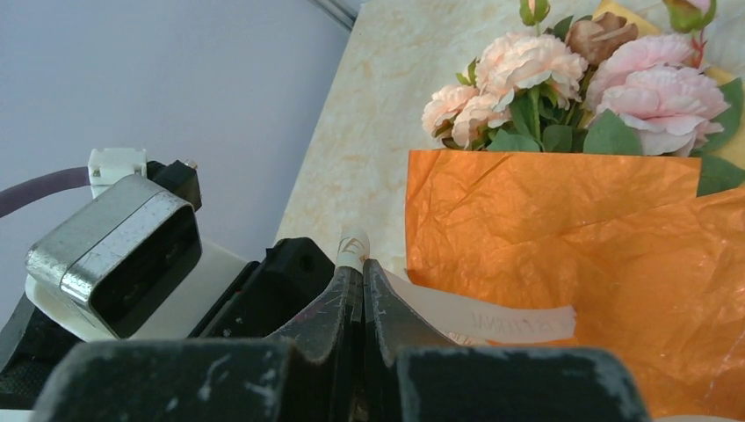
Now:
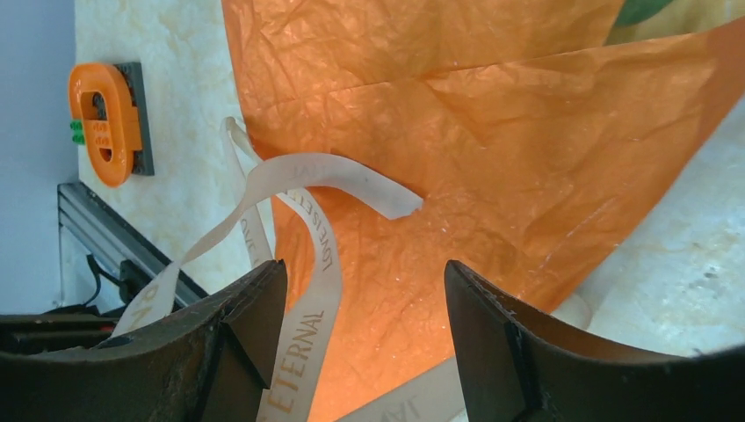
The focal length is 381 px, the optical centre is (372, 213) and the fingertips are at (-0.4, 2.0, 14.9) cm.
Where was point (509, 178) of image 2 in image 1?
[648, 305]
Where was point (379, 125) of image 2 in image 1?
[524, 273]
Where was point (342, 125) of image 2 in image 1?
[492, 276]
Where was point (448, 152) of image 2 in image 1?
[586, 289]
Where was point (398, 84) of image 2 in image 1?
[539, 241]
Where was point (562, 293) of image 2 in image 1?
out of view
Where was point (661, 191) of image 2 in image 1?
out of view
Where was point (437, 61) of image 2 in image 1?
[569, 222]
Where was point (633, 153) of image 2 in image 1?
out of view
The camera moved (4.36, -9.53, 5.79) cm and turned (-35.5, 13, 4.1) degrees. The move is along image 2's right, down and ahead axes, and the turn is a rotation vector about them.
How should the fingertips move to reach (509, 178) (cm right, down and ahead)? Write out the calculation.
In image 1: (648, 305)
Lens distortion: small
With the camera's turn undone = (648, 305) rotated by (35.5, -13, -4.1) degrees = (541, 46)
Shift in y = 46 − 178 = -132 px
Pixels from centre = 46 − 213 = -167 px
Depth = (focal length × move down − pixels from centre × move ahead) / shift = (381 × (-9.53) − (-167) × 5.79) / (-132) = (-3630.93 − (-966.93)) / (-132) = -2664 / (-132) = 20.2 cm
Right of the camera = (x − centre x) × depth / focal length = (509 − 372) × 20.2 / 381 = 7.3 cm
Down from the camera = (y − centre y) × depth / focal length = (178 − 213) × 20.2 / 381 = -1.9 cm
Offset = (right, down, depth) − fingertips = (7.3, -1.9, 20.2) − (-0.4, 2.0, 14.9) = (7.7, -3.9, 5.3) cm
Between the fingers? no
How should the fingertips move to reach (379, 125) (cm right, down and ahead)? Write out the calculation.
In image 1: (524, 273)
Lens distortion: small
With the camera's turn undone = (524, 273) rotated by (35.5, -13, -4.1) degrees = (434, 17)
Shift in y = 17 − 125 = -108 px
Pixels from centre = 17 − 213 = -196 px
Depth = (focal length × move down − pixels from centre × move ahead) / shift = (381 × (-9.53) − (-196) × 5.79) / (-108) = (-3630.93 − (-1134.84)) / (-108) = -2496.09 / (-108) = 23.1 cm
Right of the camera = (x − centre x) × depth / focal length = (379 − 372) × 23.1 / 381 = 0.4 cm
Down from the camera = (y − centre y) × depth / focal length = (125 − 213) × 23.1 / 381 = -5.3 cm
Offset = (right, down, depth) − fingertips = (0.4, -5.3, 23.1) − (-0.4, 2.0, 14.9) = (0.8, -7.3, 8.2) cm
Between the fingers? no
